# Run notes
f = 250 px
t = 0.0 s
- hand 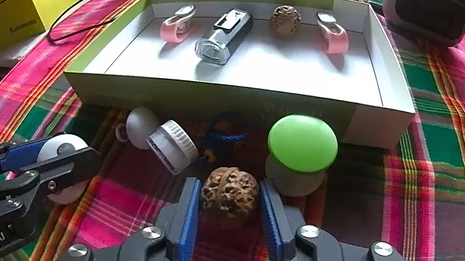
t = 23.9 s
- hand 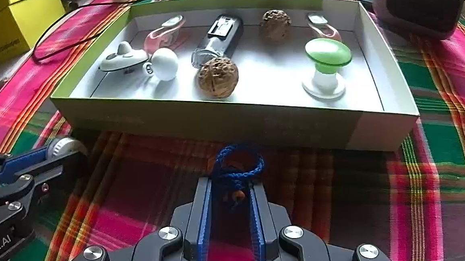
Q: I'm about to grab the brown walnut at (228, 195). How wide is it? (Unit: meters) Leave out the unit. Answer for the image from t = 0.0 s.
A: 0.027
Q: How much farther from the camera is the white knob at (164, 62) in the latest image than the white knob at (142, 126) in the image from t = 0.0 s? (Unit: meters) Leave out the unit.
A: 0.043
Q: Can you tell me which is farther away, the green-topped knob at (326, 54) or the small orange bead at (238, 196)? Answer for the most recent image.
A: green-topped knob
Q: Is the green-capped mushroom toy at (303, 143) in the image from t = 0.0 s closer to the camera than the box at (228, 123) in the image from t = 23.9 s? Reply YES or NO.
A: YES
